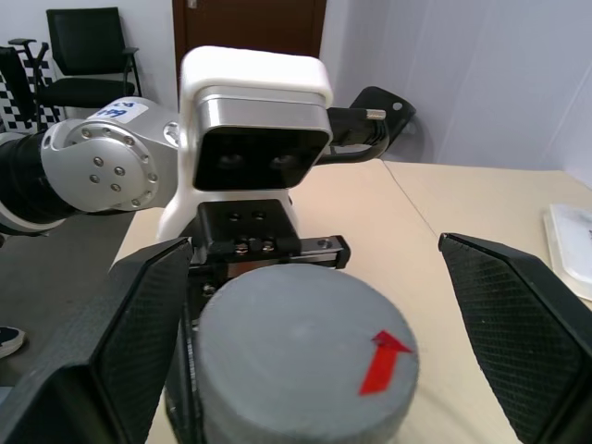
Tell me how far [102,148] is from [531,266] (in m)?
0.198

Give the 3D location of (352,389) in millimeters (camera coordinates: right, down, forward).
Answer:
(12, 32, 65)

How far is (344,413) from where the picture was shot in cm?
6.2

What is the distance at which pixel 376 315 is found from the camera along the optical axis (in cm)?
8.3

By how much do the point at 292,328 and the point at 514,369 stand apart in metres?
0.045

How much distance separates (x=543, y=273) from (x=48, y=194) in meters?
0.241

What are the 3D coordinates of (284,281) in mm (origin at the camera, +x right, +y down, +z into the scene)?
(-1, 16, 89)

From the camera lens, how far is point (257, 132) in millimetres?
107

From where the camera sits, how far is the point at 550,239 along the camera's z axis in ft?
1.581

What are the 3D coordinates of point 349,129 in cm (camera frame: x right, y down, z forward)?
(2.4, -3.5, 14.5)

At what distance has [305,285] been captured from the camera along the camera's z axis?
0.288 ft

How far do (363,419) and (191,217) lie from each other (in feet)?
0.366

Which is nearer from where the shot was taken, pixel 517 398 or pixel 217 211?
pixel 517 398

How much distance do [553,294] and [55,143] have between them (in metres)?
0.228

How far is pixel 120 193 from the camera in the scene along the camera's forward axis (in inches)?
8.18

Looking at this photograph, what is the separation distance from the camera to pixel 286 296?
0.084 metres

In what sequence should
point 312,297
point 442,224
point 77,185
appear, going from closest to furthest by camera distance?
point 312,297
point 77,185
point 442,224

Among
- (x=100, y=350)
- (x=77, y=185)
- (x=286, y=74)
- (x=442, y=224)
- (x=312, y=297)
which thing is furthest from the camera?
(x=442, y=224)

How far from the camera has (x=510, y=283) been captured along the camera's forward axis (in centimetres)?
7.1

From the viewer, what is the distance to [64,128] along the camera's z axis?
0.200 meters

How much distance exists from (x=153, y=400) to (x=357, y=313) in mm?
46

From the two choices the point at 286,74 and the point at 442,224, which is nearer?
the point at 286,74

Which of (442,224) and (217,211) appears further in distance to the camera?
(442,224)
